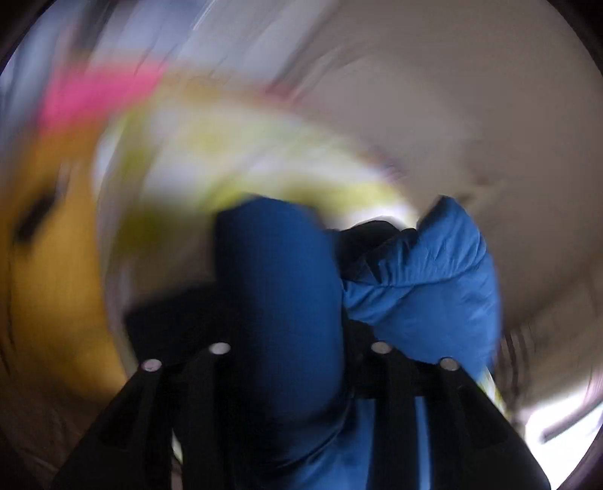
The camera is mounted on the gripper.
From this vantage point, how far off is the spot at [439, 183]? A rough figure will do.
105 centimetres

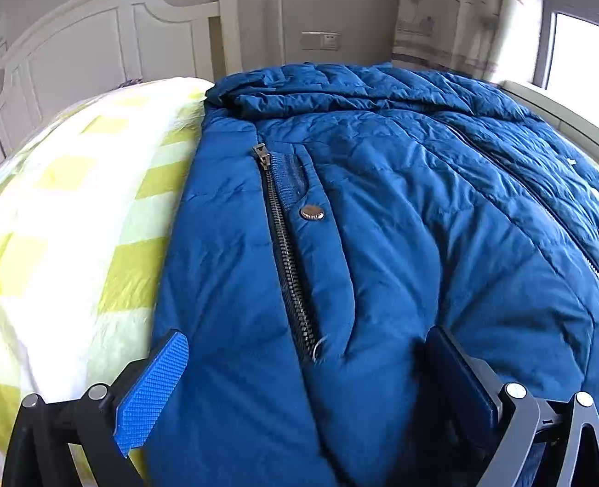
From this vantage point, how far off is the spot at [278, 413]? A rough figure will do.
9 centimetres

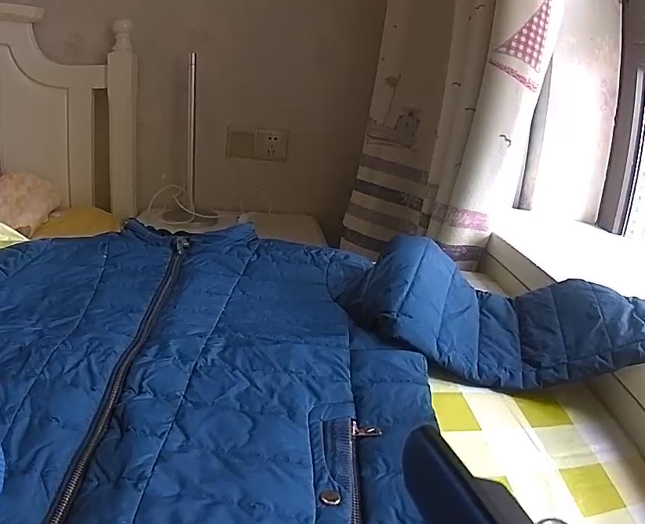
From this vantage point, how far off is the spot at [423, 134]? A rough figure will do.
104 centimetres

